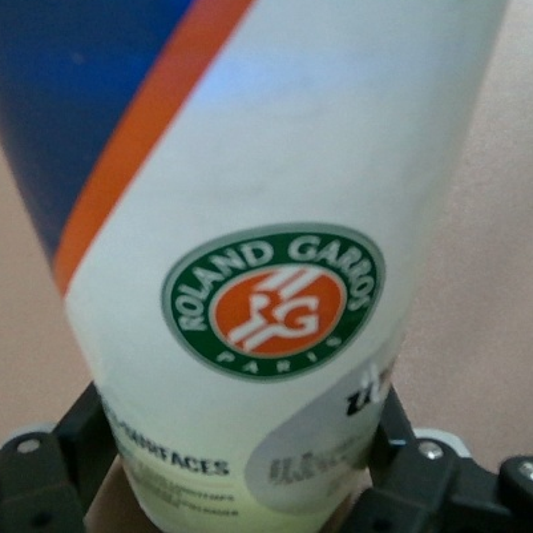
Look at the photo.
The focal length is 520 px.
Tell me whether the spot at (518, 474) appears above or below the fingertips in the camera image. In the camera image, the spot at (518, 474) is below the fingertips.
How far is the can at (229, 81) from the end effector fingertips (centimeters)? That's about 13.6 centimeters.
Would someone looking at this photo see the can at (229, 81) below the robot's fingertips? No.
